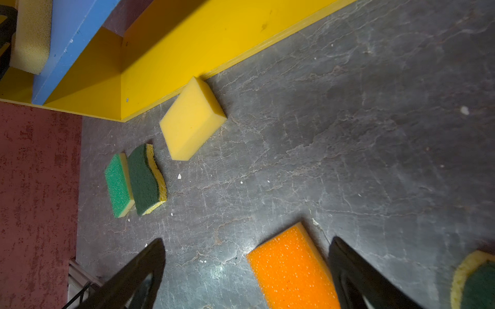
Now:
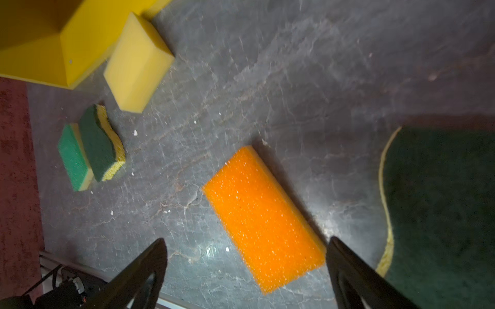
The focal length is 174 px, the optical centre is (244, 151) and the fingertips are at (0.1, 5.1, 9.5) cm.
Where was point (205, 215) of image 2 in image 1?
[244, 277]
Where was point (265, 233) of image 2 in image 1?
out of view
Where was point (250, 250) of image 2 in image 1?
out of view
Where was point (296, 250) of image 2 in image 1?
out of view
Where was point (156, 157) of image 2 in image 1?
[197, 205]
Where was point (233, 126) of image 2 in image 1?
[282, 197]
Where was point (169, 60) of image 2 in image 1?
[222, 121]
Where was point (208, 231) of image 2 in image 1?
[245, 295]
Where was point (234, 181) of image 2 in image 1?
[283, 259]
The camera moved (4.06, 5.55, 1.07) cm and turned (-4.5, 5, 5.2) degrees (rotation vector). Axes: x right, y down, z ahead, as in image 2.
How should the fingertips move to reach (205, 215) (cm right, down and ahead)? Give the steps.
In image 1: (244, 277)
Lens distortion: small, but non-square pixels can throw off triangulation
Estimated depth ≈ 21.6 cm
Right of the camera ≈ -4.8 cm
Down from the camera ≈ 7.4 cm
From the fingertips = (right, down, depth) - fingertips = (-4.8, 7.4, 21.6) - (0.1, 5.1, 9.5) = (-4.9, 2.3, 12.1) cm
Between the fingers? no
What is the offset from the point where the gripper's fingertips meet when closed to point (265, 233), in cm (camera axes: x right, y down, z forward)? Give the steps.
In image 1: out of view, so can't triangulate
Estimated depth ≈ 15.7 cm
Right of the camera ≈ 1.9 cm
Down from the camera ≈ 6.9 cm
From the fingertips = (right, down, depth) - fingertips = (1.9, 6.9, 15.7) - (0.1, 5.1, 9.5) = (1.8, 1.8, 6.2) cm
Between the fingers? no
